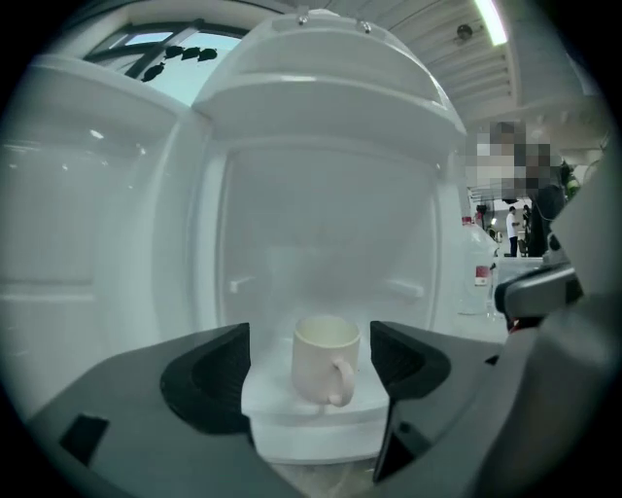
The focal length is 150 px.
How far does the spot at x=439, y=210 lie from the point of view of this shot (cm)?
13.1 cm
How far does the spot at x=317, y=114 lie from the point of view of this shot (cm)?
10.5 cm
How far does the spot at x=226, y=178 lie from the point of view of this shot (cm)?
12.3 cm
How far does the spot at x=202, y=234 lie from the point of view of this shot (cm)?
11.6 cm
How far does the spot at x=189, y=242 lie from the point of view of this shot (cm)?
11.1 cm
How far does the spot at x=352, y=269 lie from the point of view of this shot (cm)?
27.7 cm
